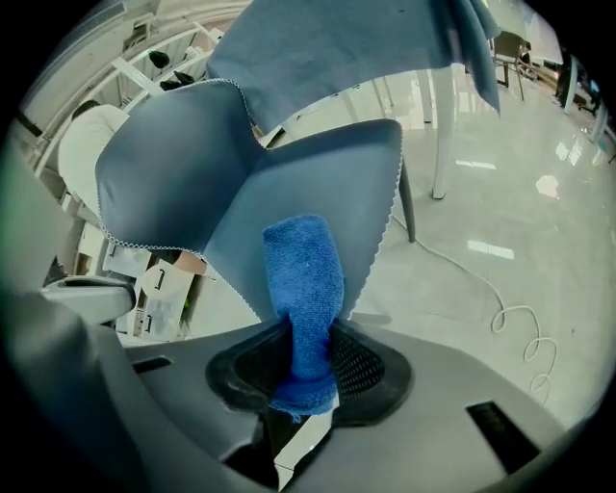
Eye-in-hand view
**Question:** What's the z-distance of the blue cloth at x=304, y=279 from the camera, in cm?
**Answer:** 8.7

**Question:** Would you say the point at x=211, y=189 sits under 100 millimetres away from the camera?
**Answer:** No

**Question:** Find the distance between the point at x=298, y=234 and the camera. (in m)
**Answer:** 0.106

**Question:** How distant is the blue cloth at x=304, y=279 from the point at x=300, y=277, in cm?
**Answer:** 0.3

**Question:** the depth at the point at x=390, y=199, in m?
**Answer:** 0.141

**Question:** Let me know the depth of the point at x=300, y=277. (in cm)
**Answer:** 8.8

